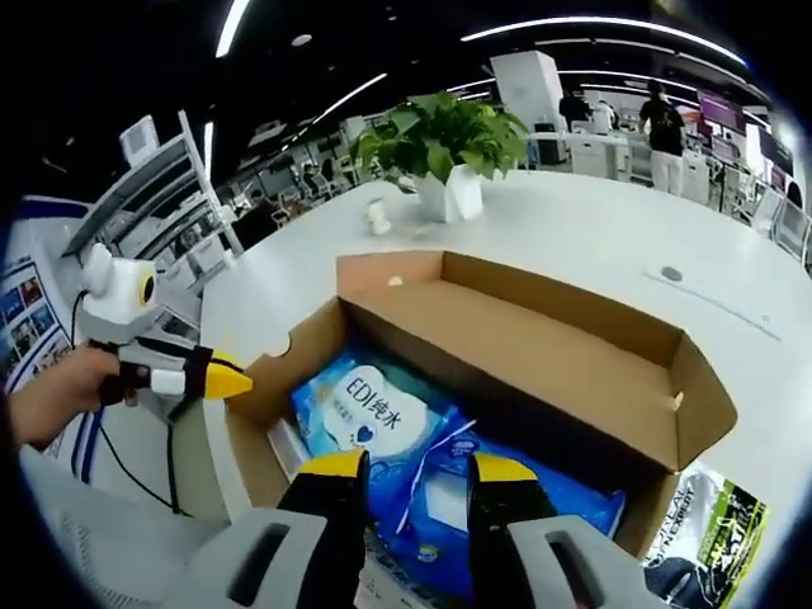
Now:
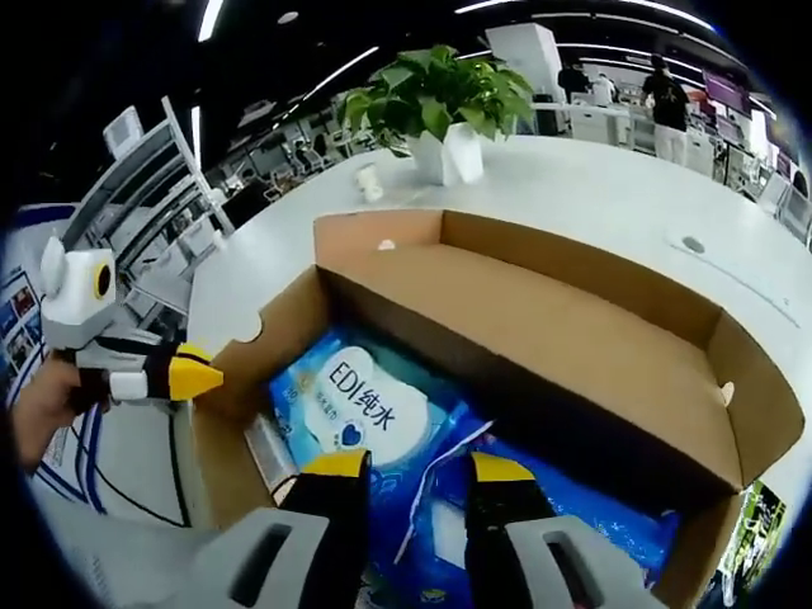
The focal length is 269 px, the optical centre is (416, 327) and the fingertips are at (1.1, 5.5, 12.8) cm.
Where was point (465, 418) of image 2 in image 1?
[455, 418]
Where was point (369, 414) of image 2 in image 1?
[380, 417]
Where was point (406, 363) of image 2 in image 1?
[411, 378]
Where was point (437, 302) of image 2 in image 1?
[436, 331]
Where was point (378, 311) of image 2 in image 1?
[389, 337]
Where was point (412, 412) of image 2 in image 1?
[415, 416]
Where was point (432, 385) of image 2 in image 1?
[430, 395]
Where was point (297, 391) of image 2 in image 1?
[316, 400]
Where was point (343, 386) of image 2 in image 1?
[358, 396]
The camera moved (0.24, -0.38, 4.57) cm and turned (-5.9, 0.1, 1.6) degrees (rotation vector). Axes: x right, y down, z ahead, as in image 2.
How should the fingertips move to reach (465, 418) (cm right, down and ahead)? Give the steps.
Same point in image 1: (455, 418)
Lens distortion: small
Without the rotation = (455, 418) rotated by (5.9, -0.1, -1.6) degrees = (455, 387)
Parallax in y = 387 - 418 = -31 px
Pixels from centre = 387 - 327 = 60 px
Depth = (focal length * move down - pixels from centre * move ahead) / parallax = (269 * (-0.38) - 60 * 4.57) / (-31) = (-102.22 - 274.2) / (-31) = -376.42 / (-31) = 12.1 cm
Right of the camera ≈ 2.3 cm
Down from the camera ≈ 4.3 cm
Offset = (right, down, depth) - fingertips = (2.3, 4.3, 12.1) - (1.1, 5.5, 12.8) = (1.2, -1.2, -0.7) cm
Between the fingers? maybe
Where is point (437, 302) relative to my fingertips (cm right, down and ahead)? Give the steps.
Same point in image 1: (436, 331)
Lens distortion: small
Without the rotation = (436, 331) rotated by (5.9, -0.1, -1.6) degrees = (435, 303)
Parallax in x = 435 - 437 = -2 px, too small to triangulate
Depth by eye ≈ 13.8 cm
Right of the camera = (x - centre x) * depth / focal length = (437 - 416) * 13.8 / 269 = 1.1 cm
Down from the camera = (y - centre y) * depth / focal length = (302 - 327) * 13.8 / 269 = -1.3 cm
Offset = (right, down, depth) - fingertips = (1.1, -1.3, 13.8) - (1.1, 5.5, 12.8) = (0.0, -6.8, 1.0) cm
Between the fingers? no
